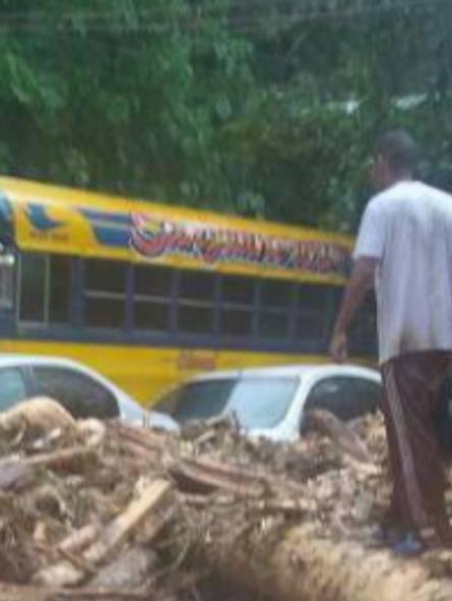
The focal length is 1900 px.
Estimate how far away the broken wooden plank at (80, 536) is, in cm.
836.7
